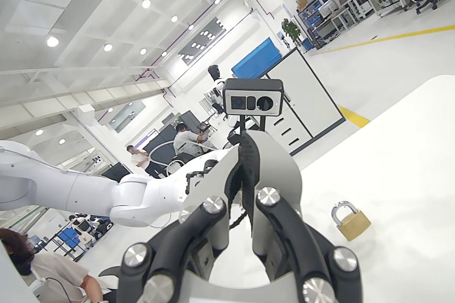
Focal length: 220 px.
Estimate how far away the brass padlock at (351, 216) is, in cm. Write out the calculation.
Real span ≈ 4.2 cm
Edges: (338, 227), (359, 210)
Span in pixels = √((359 - 338)² + (227 - 210)²) = 27 px
Depth = focal length · real span / span in pixels = 220 · 4.2 / 27 = 34.2 cm
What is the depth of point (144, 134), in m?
6.020
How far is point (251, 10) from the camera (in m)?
5.634
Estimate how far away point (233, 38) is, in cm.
580.9
